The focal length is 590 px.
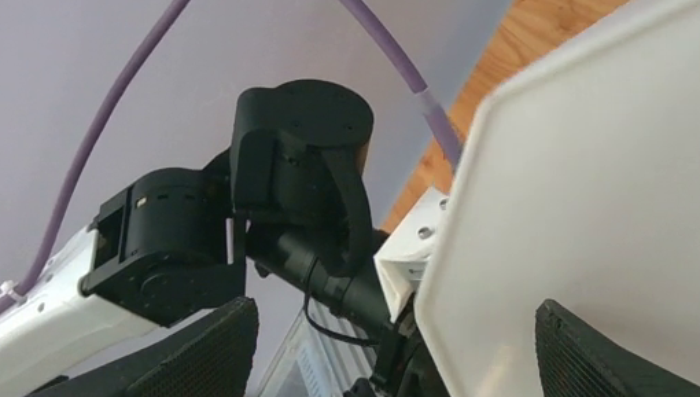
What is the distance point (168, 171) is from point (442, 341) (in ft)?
0.829

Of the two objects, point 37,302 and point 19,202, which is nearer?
point 37,302

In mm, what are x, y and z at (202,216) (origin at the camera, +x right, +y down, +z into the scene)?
(-81, 10, 341)

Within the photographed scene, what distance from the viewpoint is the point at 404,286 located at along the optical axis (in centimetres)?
28.2

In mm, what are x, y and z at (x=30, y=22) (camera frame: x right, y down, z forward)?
(-313, -173, 632)

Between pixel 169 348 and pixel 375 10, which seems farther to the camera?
pixel 375 10

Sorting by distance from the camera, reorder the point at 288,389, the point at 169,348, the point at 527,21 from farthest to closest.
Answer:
1. the point at 288,389
2. the point at 527,21
3. the point at 169,348

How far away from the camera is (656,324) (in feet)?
0.397

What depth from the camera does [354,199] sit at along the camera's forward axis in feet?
1.033

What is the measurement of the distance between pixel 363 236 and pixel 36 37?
48.4cm

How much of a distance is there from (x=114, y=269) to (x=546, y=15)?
51.7cm

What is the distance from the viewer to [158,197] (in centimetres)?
34.7

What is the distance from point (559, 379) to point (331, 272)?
228 millimetres

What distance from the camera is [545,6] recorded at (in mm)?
640

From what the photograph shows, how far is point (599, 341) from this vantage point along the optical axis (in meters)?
0.104

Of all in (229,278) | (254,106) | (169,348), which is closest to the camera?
(169,348)

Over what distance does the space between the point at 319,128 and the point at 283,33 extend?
1.404ft

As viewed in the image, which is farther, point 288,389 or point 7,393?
point 288,389

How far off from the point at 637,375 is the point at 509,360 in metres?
0.059

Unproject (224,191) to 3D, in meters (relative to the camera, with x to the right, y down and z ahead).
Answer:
(-0.074, -0.004, 0.365)

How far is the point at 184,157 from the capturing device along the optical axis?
2.445 ft

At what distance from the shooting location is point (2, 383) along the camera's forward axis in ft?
1.260

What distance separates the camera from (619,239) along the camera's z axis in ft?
0.404
